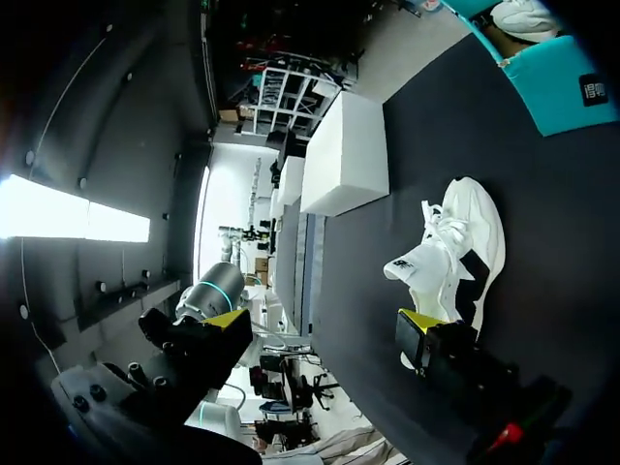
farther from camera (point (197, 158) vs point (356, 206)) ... point (197, 158)
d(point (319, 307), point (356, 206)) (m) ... 0.540
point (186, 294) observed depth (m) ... 0.324
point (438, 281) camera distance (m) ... 0.208
